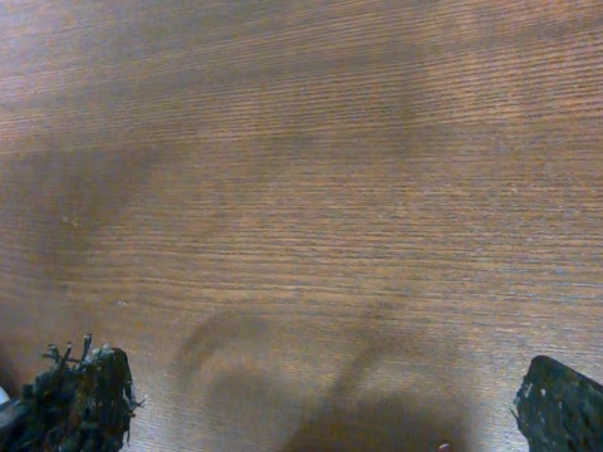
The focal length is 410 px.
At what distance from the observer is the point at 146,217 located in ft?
0.89

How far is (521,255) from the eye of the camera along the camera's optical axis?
194mm

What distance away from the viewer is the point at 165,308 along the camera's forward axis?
0.860 ft

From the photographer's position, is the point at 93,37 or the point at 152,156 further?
the point at 93,37

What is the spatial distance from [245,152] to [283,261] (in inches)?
2.79

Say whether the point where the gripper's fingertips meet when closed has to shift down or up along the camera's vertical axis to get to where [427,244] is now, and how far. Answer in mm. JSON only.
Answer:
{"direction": "up", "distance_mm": 25}

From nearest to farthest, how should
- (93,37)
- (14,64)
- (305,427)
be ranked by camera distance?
1. (305,427)
2. (93,37)
3. (14,64)

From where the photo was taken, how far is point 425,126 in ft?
0.71

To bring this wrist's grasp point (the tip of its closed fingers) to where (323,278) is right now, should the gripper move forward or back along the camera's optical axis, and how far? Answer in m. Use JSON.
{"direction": "forward", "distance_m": 0.133}

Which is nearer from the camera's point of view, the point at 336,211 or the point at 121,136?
the point at 336,211

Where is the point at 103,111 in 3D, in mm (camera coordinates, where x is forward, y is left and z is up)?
(292, 136, 80)

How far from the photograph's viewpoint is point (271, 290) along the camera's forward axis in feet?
0.78

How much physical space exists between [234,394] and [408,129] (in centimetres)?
18.1

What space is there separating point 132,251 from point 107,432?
0.20m

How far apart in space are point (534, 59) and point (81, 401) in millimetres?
232

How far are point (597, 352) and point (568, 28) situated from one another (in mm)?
160

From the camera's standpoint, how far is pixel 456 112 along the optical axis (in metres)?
0.21

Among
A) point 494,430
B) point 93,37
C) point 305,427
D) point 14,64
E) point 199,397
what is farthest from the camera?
point 14,64

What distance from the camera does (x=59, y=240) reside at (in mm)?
296

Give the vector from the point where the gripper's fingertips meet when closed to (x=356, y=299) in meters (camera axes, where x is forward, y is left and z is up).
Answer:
(0.126, -0.023, -0.005)

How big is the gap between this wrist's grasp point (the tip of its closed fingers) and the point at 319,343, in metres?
0.14

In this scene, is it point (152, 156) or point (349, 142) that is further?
point (152, 156)

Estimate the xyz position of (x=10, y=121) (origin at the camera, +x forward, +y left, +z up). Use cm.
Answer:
(32.2, 21.9, 7.9)

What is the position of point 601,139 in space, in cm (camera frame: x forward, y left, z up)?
(18.6, -14.5, 4.2)

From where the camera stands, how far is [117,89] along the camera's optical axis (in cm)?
28.9

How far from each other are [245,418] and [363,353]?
3.19 inches

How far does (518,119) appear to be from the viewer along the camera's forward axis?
19.9 centimetres
